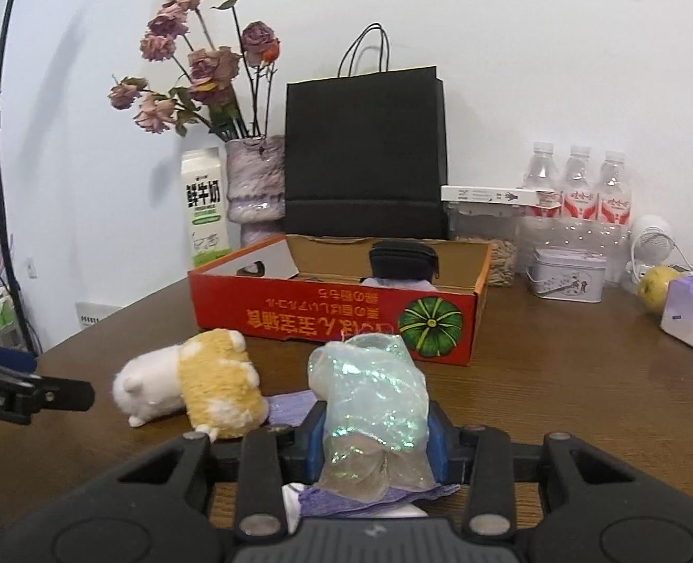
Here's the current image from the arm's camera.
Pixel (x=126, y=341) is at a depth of 436 mm.
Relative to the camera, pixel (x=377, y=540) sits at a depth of 49 mm.
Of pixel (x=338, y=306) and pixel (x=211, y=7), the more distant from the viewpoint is pixel (x=211, y=7).
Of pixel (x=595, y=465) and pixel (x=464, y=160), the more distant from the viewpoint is pixel (x=464, y=160).
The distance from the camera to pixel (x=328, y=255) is 613 mm.
